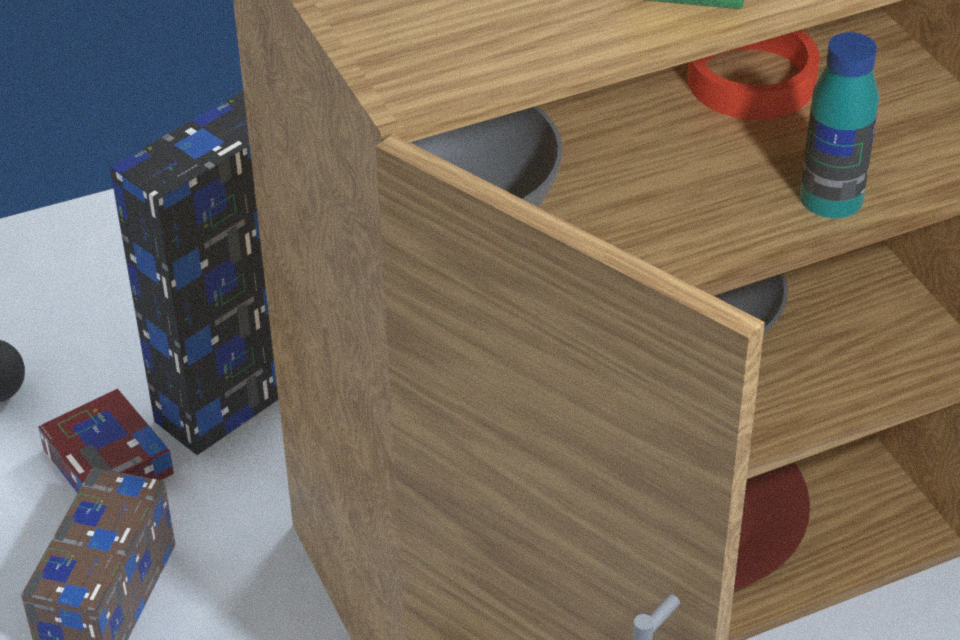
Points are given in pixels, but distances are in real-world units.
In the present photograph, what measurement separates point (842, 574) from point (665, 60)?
1.995 ft

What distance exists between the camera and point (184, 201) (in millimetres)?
1558

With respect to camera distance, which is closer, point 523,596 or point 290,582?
point 523,596

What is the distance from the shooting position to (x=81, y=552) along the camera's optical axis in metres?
1.550

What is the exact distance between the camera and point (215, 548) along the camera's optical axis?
1653 mm

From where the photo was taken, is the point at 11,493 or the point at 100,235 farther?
the point at 100,235

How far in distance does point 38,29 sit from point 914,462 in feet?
8.251

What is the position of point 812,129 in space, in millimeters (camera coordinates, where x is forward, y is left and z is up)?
(1301, -213, 122)

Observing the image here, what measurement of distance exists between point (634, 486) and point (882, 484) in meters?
0.630

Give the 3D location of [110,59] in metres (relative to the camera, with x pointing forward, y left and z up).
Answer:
(3.717, 0.678, 0.478)

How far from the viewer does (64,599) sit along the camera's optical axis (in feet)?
4.976

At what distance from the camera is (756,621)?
62.11 inches

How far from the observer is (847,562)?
162.0cm

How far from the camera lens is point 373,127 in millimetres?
1102

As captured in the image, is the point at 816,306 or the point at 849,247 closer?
the point at 849,247

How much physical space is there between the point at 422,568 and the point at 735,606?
374mm

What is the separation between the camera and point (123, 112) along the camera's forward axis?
11.810 ft
